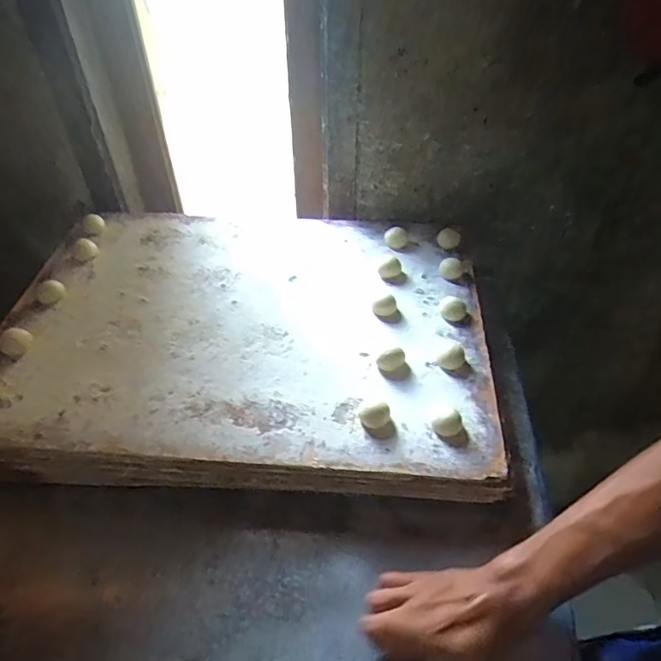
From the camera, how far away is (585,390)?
1.098 m

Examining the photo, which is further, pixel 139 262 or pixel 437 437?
pixel 139 262

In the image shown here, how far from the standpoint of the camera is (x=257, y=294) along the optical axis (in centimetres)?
68.4

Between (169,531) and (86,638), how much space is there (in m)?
0.108

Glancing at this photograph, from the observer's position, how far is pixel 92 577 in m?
0.483

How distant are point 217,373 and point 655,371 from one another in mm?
950

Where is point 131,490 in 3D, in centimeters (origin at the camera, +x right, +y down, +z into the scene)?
(-21.2, 17.0, 53.7)

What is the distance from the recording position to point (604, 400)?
111.8 cm

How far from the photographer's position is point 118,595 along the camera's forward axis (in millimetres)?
469

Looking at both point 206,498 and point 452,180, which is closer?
point 206,498

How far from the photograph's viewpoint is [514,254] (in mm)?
905

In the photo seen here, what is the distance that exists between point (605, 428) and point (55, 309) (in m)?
1.168

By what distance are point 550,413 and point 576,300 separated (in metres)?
0.314

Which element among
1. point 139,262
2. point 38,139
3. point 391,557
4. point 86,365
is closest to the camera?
point 391,557

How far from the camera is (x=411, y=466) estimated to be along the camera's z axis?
0.497m

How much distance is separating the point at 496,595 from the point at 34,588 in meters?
0.426

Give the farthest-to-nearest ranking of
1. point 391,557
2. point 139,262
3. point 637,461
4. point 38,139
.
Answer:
point 38,139
point 139,262
point 391,557
point 637,461

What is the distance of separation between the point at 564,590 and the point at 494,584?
5.5 centimetres

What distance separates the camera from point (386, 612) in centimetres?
41.8

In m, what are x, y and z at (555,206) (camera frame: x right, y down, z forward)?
(0.376, -0.207, 0.842)

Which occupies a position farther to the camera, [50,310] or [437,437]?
[50,310]

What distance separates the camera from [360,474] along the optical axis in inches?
19.69

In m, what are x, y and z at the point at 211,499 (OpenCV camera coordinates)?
(-0.125, 0.177, 0.525)
